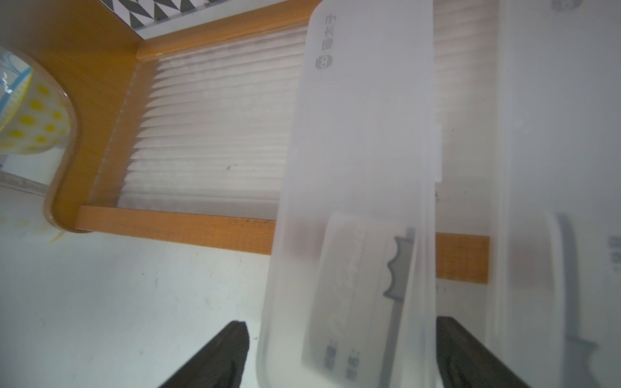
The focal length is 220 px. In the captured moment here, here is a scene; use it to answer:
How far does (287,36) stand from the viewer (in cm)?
17.2

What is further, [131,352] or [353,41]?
[131,352]

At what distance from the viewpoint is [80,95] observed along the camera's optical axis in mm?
200

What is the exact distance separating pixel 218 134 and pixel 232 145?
0.061 ft

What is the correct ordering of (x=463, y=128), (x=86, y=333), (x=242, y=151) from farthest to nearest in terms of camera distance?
(x=86, y=333) > (x=242, y=151) > (x=463, y=128)

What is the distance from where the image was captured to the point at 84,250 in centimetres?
20.6

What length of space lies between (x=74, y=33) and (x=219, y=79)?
0.467 ft

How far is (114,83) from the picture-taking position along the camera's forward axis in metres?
0.220

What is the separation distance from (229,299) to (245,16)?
0.212m

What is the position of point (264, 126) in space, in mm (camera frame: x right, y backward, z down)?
(-39, -162, -50)

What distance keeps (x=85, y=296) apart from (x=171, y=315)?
10.2 centimetres

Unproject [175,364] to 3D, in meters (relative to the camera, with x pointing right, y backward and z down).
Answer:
(-0.101, -0.153, 0.109)

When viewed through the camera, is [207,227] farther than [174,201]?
No

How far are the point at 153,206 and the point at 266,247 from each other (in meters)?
0.125

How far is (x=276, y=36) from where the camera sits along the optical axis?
0.175 m

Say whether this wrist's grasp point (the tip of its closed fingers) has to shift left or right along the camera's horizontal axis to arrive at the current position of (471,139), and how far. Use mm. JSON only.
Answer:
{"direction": "right", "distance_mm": 74}

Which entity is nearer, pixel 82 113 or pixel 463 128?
pixel 463 128

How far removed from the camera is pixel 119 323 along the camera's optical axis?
6.95 inches

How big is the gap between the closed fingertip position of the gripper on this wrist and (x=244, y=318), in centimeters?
7.7

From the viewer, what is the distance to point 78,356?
18.1cm

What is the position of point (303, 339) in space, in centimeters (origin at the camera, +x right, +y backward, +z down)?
(-0.6, -9.3, 5.6)

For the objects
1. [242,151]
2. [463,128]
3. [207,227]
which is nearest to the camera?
[463,128]

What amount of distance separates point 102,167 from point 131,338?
150 mm

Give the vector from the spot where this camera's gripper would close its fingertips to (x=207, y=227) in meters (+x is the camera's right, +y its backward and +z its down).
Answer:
(-0.075, -0.044, -0.034)

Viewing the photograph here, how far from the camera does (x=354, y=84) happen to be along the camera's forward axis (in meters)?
0.121

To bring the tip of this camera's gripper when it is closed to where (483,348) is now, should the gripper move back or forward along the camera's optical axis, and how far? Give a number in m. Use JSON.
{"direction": "back", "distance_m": 0.025}

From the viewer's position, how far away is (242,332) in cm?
9.1
